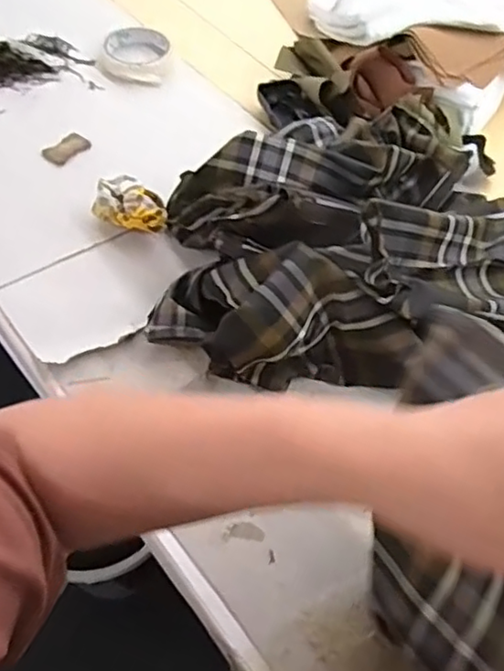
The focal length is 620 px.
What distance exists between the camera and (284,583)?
42.5 centimetres

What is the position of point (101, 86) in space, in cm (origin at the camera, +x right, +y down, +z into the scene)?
(-18.4, -30.4, 80.2)

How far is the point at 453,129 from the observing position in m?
0.665

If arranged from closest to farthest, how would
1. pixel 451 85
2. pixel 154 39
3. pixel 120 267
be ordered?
pixel 120 267 → pixel 451 85 → pixel 154 39

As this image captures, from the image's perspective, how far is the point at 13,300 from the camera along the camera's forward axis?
577mm

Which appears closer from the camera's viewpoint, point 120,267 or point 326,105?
point 120,267

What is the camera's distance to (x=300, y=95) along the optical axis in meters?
0.769

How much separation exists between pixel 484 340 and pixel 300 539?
0.641 ft

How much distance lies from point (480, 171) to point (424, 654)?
1.810 feet

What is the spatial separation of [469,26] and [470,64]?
0.070 metres

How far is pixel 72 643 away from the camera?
97.5 centimetres

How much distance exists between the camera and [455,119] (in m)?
0.694

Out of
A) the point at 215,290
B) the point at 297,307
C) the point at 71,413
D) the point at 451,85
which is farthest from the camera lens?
the point at 451,85

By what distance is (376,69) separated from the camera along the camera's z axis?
27.79 inches

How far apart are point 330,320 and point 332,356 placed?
0.047m

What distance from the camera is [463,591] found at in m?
0.319

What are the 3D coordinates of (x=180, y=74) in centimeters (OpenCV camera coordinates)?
(-8.8, -32.7, 81.8)

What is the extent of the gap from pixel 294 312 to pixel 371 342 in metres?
0.082

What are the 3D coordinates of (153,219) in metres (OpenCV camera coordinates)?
(-0.094, -0.110, 0.619)

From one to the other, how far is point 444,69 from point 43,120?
0.462 metres

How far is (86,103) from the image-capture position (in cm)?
78.2

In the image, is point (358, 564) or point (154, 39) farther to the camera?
point (154, 39)

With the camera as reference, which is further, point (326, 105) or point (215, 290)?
point (326, 105)
